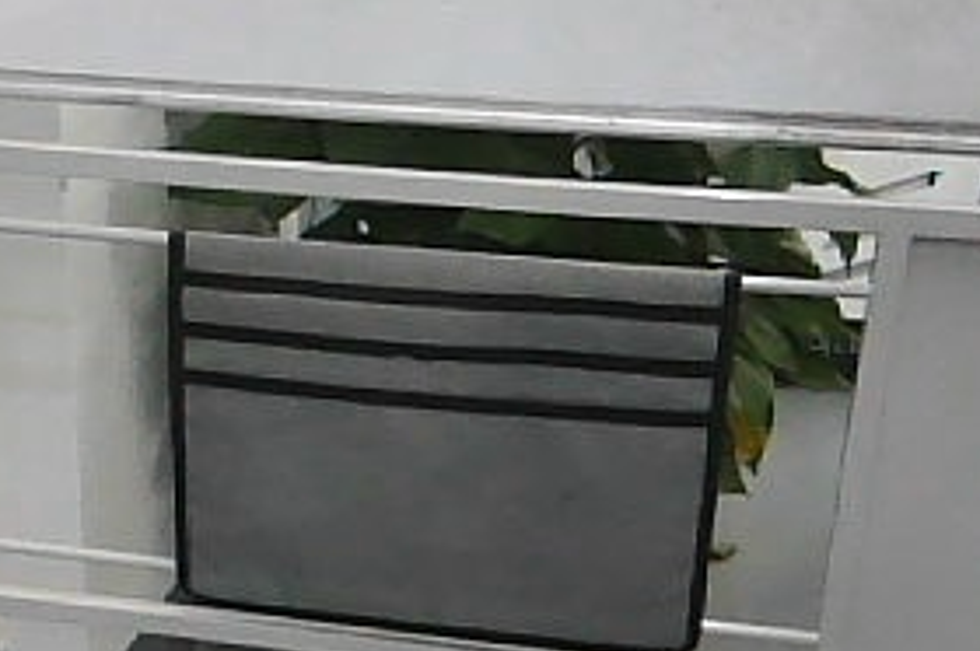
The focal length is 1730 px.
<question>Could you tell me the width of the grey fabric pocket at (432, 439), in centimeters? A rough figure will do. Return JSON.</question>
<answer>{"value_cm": 40}</answer>
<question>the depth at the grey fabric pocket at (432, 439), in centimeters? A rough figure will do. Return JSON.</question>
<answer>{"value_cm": 126}</answer>
